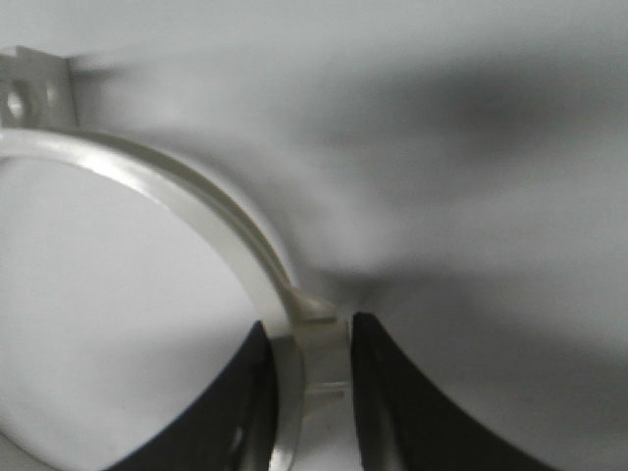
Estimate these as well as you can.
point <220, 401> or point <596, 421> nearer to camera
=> point <220, 401>
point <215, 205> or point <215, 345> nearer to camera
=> point <215, 205>
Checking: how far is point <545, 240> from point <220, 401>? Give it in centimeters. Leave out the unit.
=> 9.4
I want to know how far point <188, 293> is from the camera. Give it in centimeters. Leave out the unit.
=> 14.0
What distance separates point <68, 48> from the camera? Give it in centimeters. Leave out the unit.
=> 13.3
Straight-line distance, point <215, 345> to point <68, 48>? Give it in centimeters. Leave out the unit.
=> 9.2
